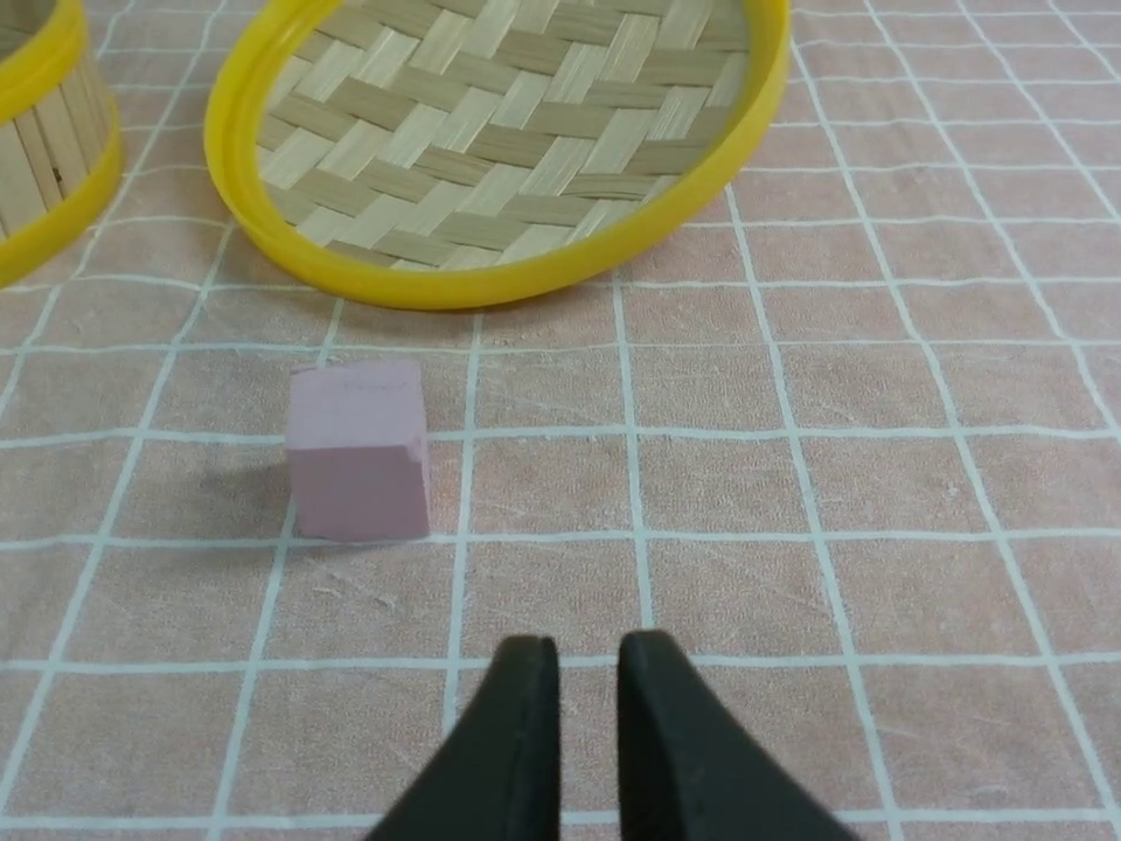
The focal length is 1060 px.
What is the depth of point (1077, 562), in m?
0.278
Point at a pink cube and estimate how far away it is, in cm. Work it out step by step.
Position in the image: (357, 450)
Edge pixels: (353, 362), (360, 541)
Size in pixels = √((360 − 353)² + (541 − 362)²) = 179 px
Actual size ≈ 4.8 cm
Depth = focal length × actual size / size in pixels = 1060 × 4.8 / 179 = 28.4 cm
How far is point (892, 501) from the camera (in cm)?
29.4
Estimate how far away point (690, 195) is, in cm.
34.6
